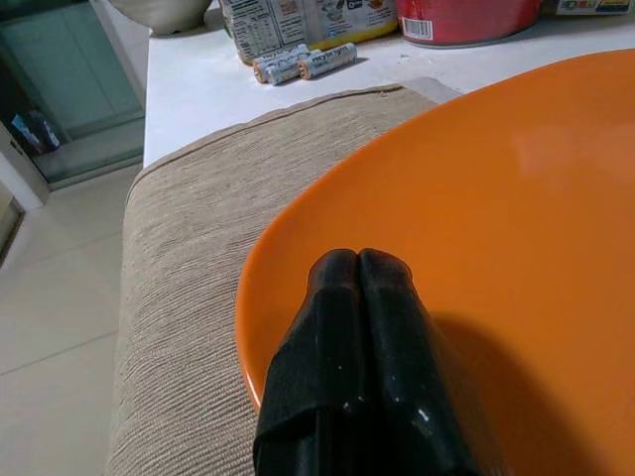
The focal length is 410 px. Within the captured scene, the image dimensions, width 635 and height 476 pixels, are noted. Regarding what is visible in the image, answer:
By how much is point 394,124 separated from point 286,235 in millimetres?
95

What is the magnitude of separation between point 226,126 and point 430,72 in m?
0.14

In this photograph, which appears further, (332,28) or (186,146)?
(332,28)

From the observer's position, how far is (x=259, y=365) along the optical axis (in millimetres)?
112

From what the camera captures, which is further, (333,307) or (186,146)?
(186,146)

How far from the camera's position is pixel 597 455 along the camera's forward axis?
8.6 cm

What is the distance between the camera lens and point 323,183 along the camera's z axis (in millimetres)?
177

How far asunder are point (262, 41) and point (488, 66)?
0.608ft

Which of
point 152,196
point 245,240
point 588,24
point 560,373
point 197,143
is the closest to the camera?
point 560,373

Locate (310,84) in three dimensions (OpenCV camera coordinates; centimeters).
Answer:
(-0.8, -11.4, 29.6)

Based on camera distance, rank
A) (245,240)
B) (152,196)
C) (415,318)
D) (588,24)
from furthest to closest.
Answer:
(588,24), (152,196), (245,240), (415,318)

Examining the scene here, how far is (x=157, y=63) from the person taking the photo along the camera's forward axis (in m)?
0.43

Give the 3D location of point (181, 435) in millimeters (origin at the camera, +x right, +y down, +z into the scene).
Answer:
(-37, 52, 106)

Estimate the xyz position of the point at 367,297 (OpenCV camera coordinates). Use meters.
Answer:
(0.009, 0.011, 0.078)

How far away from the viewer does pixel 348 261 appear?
0.308ft

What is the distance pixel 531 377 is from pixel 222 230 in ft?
0.40

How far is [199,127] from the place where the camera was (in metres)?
0.27

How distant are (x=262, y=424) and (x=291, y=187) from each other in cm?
13.2

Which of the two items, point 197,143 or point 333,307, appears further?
point 197,143

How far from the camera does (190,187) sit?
20.5 cm

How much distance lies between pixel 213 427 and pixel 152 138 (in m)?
0.22

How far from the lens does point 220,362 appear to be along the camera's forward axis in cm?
12.0

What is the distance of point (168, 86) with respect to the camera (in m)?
0.35
